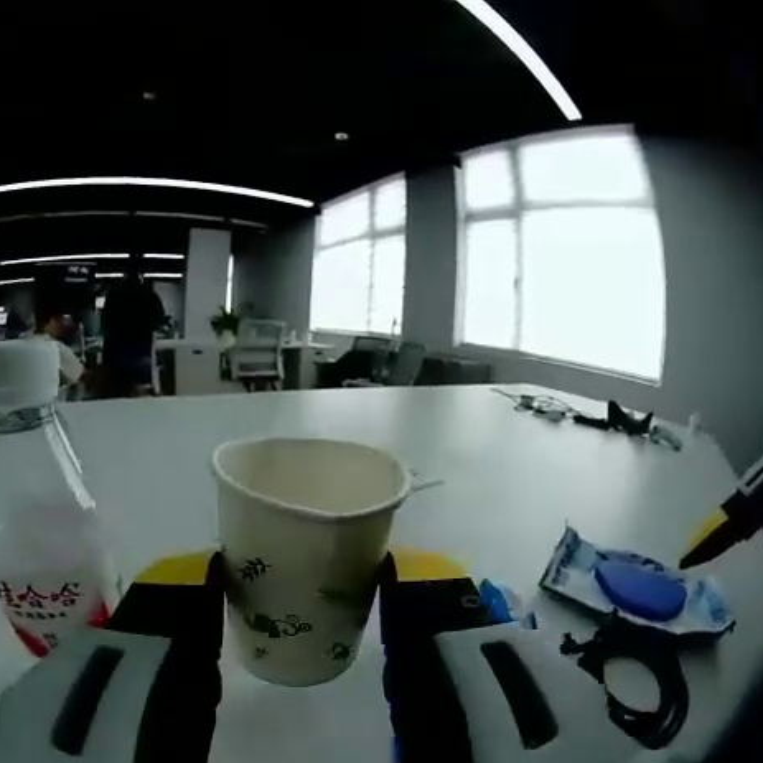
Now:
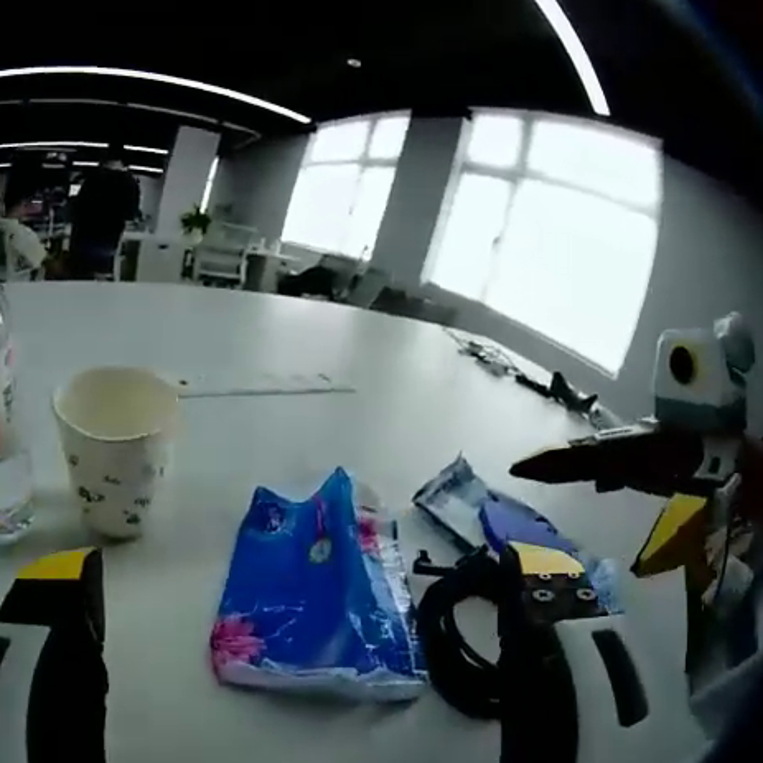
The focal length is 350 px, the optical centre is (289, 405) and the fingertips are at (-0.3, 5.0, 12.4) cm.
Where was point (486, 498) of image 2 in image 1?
[598, 559]
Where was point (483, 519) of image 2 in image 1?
[601, 581]
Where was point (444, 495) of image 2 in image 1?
[564, 571]
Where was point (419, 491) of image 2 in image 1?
[544, 575]
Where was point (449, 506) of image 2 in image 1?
[570, 580]
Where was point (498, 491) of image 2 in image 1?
[605, 549]
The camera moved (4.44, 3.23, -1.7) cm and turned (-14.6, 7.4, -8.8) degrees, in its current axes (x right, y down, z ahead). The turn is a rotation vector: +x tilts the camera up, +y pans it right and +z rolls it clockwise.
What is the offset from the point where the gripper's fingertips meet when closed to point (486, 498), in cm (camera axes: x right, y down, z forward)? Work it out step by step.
In image 1: (598, 559)
Lens distortion: too large to triangulate
Depth ≈ 28.3 cm
Right of the camera ≈ 18.5 cm
Down from the camera ≈ 8.8 cm
Offset = (right, down, depth) - fingertips = (18.5, 8.8, 28.3) - (-0.3, 5.0, 12.4) = (18.8, 3.8, 15.9) cm
Would closing now pinch that exact spot? no
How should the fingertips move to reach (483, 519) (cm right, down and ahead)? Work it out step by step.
In image 1: (601, 581)
Lens distortion: too large to triangulate
Depth ≈ 25.3 cm
Right of the camera ≈ 16.4 cm
Down from the camera ≈ 9.7 cm
Offset = (right, down, depth) - fingertips = (16.4, 9.7, 25.3) - (-0.3, 5.0, 12.4) = (16.7, 4.7, 12.9) cm
Would closing now pinch that exact spot? no
